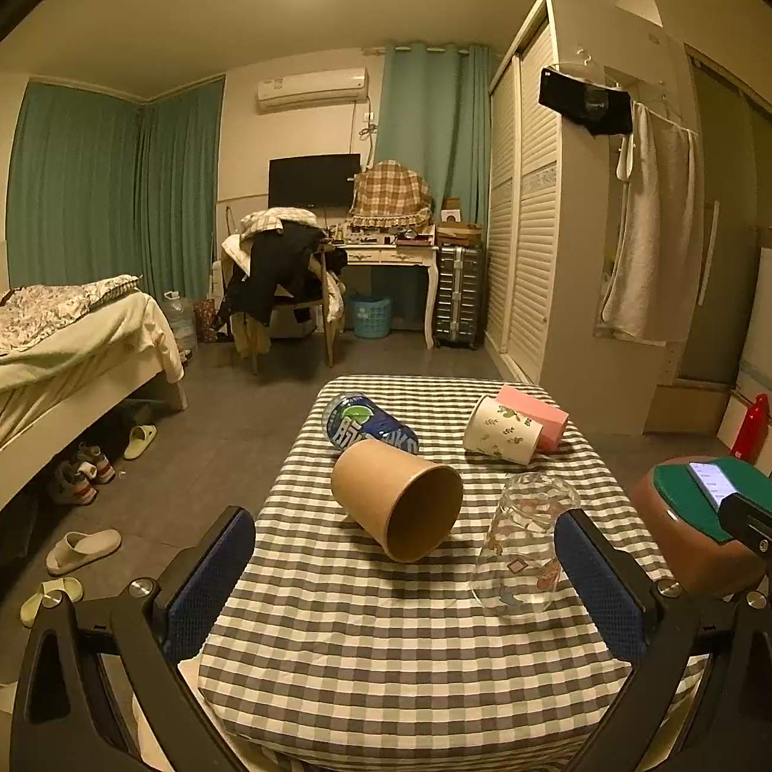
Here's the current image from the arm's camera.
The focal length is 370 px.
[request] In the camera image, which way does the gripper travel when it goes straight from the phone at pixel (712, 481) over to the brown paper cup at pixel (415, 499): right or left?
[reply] Left.
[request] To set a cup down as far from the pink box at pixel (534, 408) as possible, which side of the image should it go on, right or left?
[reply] Left.
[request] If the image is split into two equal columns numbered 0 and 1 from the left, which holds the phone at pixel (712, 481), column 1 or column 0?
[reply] Column 1.
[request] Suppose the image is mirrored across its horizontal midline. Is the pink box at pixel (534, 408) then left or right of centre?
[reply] Right.
